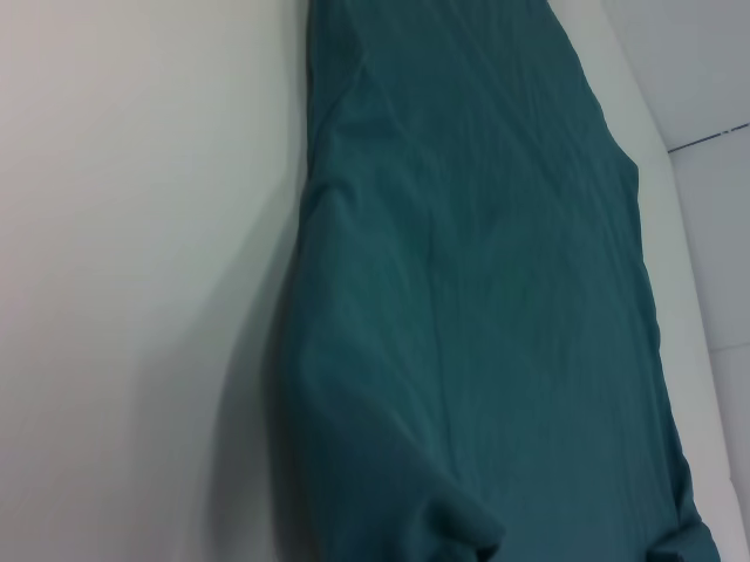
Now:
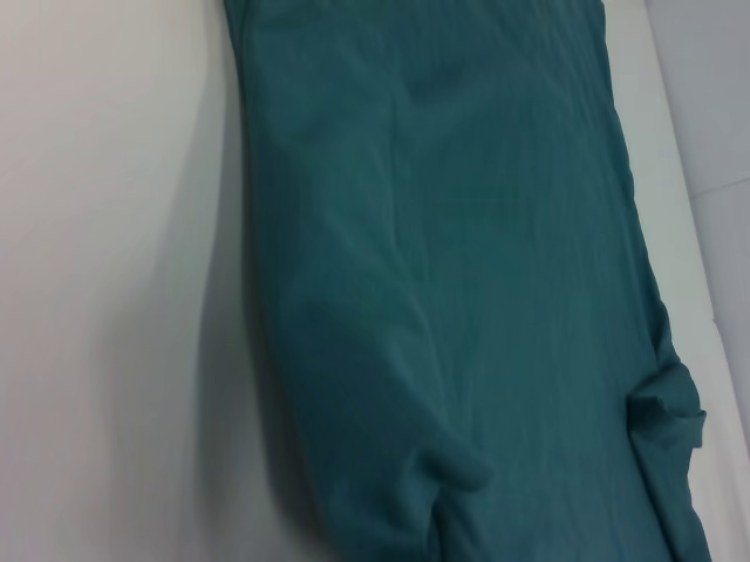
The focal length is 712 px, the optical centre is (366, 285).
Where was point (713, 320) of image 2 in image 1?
[730, 479]
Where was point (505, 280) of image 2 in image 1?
[540, 420]
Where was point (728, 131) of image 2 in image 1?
[749, 291]
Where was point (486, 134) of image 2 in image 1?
[528, 276]
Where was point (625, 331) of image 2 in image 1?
[648, 484]
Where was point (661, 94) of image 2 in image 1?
[684, 249]
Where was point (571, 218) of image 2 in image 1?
[601, 363]
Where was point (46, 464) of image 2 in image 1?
out of view
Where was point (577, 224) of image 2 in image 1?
[606, 369]
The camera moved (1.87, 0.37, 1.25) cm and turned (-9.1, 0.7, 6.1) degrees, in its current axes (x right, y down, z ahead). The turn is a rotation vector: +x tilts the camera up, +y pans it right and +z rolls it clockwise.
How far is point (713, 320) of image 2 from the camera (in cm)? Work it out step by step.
Match in image 1: (730, 479)
Lens distortion: small
With the camera's turn undone = (730, 479) rotated by (9.1, -0.7, -6.1) degrees = (722, 323)
Parallax in x = 722 - 713 = 9 px, too small to triangulate
Depth by eye ≈ 92.8 cm
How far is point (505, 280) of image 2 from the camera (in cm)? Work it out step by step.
Match in image 1: (540, 420)
Lens distortion: small
With the camera's turn undone = (540, 420) rotated by (9.1, -0.7, -6.1) degrees = (535, 287)
Parallax in x = 535 - 505 = 30 px
Pixels from centre = 535 - 366 = 169 px
Depth = (focal length * move right - pixels from centre * move ahead) / parallax = (712 * 1.87 - 169 * 1.25) / 30 = (1331.44 - 211.25) / 30 = 1120.19 / 30 = 37.3 cm
